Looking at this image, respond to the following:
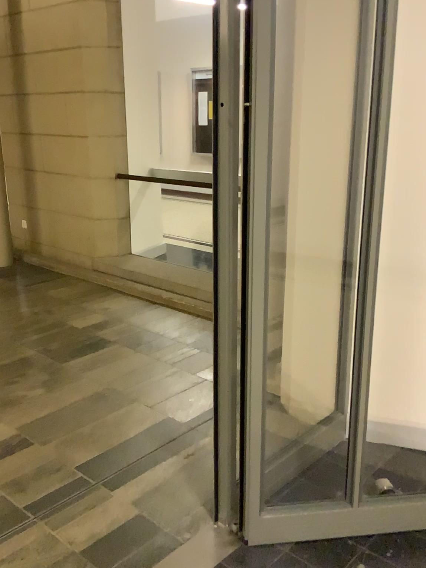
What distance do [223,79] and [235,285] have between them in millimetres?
656

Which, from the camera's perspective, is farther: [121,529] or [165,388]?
[165,388]

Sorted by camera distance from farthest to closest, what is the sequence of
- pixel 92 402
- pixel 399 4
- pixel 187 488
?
pixel 92 402, pixel 187 488, pixel 399 4

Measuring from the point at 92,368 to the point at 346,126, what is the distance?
2382 mm

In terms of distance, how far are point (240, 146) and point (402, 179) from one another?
21.4 inches

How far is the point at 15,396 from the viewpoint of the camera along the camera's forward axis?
328 cm

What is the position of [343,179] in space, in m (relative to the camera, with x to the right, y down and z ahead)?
(0.41, -0.32, 1.84)

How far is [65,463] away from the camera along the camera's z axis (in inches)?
105

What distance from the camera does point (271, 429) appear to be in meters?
2.14

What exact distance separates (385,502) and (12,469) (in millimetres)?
1586

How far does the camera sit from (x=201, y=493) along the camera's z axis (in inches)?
97.1

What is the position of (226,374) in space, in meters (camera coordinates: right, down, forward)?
(0.05, 0.31, 2.06)

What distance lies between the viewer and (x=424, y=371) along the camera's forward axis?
7.73ft

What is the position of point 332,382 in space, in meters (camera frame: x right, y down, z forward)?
(0.42, 0.34, 2.09)

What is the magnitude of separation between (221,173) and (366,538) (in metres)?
1.44

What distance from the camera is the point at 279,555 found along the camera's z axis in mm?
2144

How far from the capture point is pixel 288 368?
6.77 ft

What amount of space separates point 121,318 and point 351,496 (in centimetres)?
260

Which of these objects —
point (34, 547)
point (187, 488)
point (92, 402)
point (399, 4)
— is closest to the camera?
point (399, 4)

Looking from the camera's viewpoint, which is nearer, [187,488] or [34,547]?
[34,547]

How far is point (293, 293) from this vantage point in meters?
1.99

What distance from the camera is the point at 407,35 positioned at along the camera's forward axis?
2041mm

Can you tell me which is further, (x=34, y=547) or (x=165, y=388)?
(x=165, y=388)
